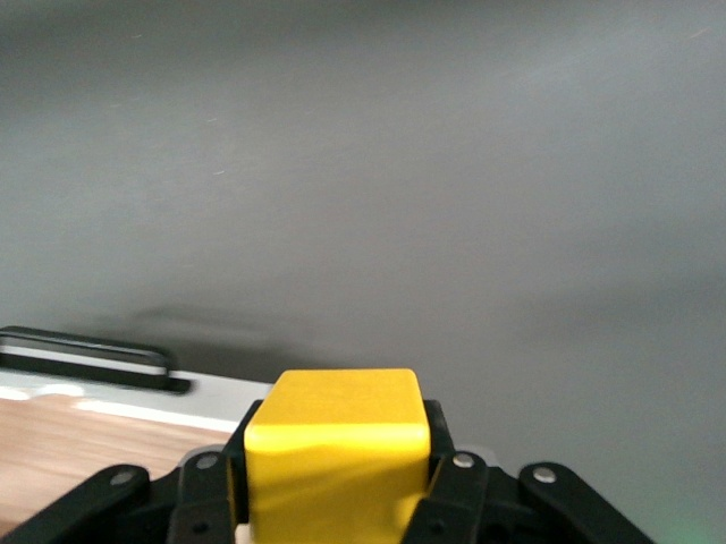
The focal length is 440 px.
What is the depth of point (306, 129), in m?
0.470
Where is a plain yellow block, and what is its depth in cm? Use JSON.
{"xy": [338, 442], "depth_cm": 11.6}
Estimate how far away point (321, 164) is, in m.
0.477
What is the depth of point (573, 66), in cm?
45.1
